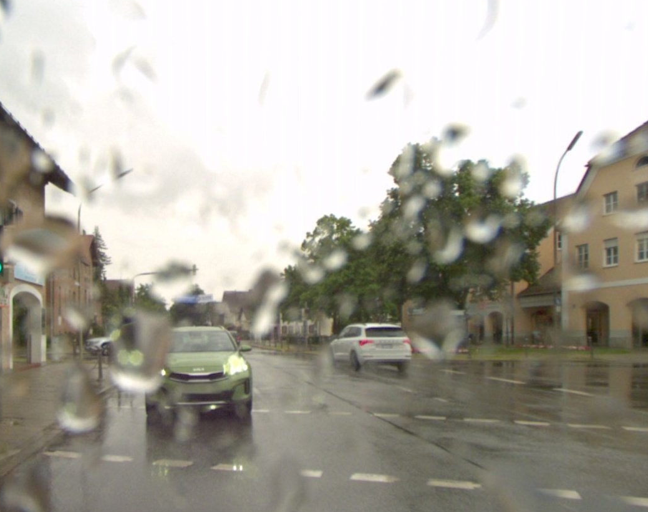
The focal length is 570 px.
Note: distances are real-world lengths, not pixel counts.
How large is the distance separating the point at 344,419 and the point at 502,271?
28506 mm

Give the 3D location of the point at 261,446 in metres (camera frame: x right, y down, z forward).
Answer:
(-0.87, 2.59, 7.47)

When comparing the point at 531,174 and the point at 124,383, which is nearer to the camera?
the point at 124,383

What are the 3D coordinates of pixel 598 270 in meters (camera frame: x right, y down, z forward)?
(15.93, 1.22, 39.57)

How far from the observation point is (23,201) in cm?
1670

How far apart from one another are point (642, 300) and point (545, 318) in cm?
1544

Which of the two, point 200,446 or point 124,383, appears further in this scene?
point 124,383

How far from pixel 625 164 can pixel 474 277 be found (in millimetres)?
10692

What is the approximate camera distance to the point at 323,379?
55.0ft

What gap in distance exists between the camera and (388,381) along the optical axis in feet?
54.2

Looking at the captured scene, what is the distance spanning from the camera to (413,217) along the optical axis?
1491 inches

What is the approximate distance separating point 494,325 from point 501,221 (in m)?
17.0

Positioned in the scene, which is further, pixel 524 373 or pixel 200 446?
pixel 524 373

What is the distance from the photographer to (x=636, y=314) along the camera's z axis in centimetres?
4236

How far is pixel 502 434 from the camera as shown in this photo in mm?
8789

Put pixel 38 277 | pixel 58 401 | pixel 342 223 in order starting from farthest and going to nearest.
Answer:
pixel 342 223 → pixel 38 277 → pixel 58 401

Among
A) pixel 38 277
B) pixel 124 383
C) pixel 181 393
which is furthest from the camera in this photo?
pixel 38 277

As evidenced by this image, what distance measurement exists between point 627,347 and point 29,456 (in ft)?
120

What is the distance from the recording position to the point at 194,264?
45.0 metres

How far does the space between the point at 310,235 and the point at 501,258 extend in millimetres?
35007

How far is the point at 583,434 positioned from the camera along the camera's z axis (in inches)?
357

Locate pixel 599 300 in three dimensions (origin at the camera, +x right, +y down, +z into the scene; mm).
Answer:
(16086, 3053, 39492)

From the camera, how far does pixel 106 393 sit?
1235 cm
